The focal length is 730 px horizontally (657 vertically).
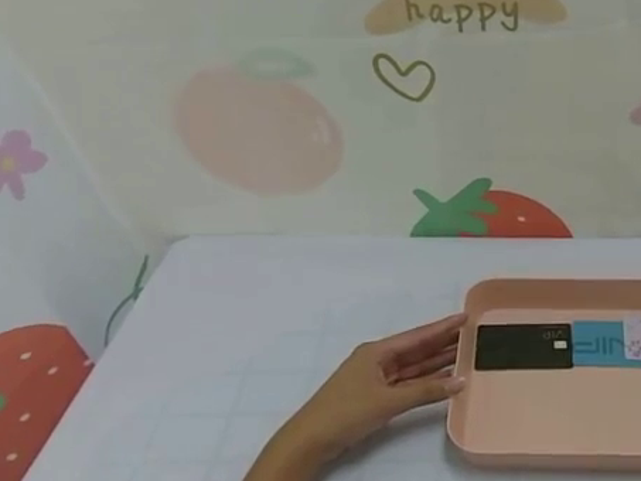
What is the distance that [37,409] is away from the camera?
0.77 metres

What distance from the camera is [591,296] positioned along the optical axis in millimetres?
652

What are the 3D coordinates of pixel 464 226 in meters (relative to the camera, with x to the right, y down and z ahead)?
(0.147, -0.015, 0.752)

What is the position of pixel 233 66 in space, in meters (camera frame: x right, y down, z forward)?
(-0.073, -0.169, 0.667)

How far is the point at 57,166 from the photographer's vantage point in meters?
0.79

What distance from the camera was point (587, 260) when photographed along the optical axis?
0.68m

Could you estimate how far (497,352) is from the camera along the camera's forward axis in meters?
0.64

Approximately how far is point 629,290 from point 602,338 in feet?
0.21

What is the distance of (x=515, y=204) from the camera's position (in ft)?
2.34

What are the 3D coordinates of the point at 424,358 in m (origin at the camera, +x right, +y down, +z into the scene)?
(0.087, 0.111, 0.621)

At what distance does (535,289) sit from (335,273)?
209 millimetres

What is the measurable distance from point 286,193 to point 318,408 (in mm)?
284

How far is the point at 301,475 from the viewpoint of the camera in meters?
0.56

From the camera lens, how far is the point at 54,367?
0.78 metres

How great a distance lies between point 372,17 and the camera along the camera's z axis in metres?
0.59
